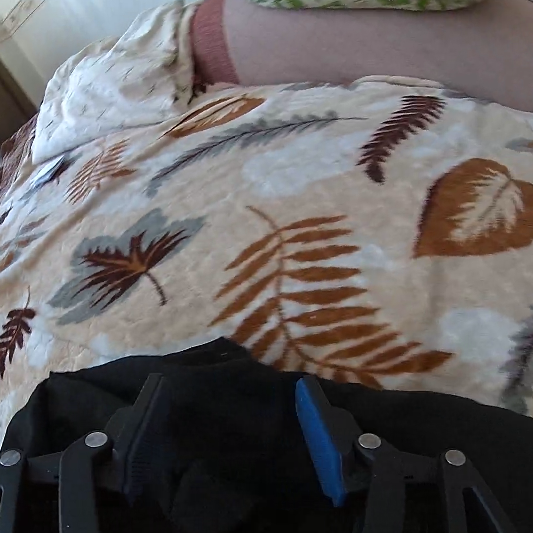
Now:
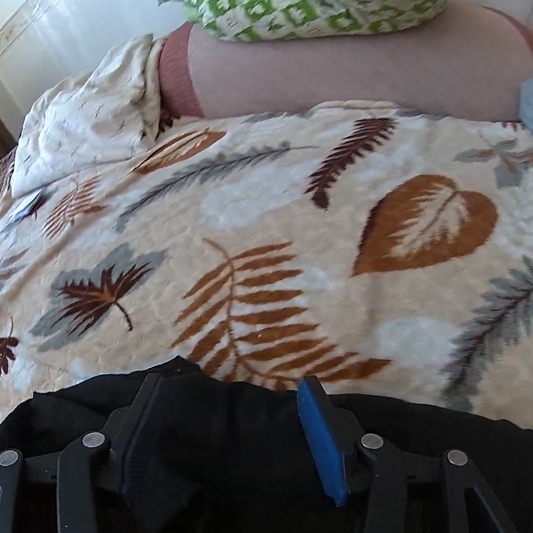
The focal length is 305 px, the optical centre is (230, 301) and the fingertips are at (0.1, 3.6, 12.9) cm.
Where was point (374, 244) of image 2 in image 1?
[433, 225]
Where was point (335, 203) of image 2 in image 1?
[390, 177]
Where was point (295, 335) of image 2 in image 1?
[353, 318]
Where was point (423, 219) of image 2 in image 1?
[480, 204]
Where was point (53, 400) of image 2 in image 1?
[72, 383]
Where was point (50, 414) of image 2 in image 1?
[69, 397]
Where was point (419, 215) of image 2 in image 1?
[476, 200]
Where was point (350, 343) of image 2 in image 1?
[413, 332]
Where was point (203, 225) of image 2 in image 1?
[246, 191]
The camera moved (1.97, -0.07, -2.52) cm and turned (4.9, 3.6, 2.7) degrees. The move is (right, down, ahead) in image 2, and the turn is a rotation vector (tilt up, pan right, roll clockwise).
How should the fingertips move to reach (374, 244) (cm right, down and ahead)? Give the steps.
Match in image 1: (433, 225)
Lens distortion: too large to triangulate
Depth ≈ 21.8 cm
Right of the camera ≈ 11.3 cm
Down from the camera ≈ -4.5 cm
From the fingertips = (right, down, depth) − fingertips = (11.3, -4.5, 21.8) − (0.1, 3.6, 12.9) = (11.2, -8.1, 8.9) cm
Is that point where the fingertips would close? no
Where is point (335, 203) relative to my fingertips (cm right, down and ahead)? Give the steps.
Match in image 1: (390, 177)
Lens distortion: too large to triangulate
Depth ≈ 25.6 cm
Right of the camera ≈ 9.6 cm
Down from the camera ≈ -9.0 cm
From the fingertips = (right, down, depth) − fingertips = (9.6, -9.0, 25.6) − (0.1, 3.6, 12.9) = (9.5, -12.6, 12.7) cm
Is that point where the fingertips would close? no
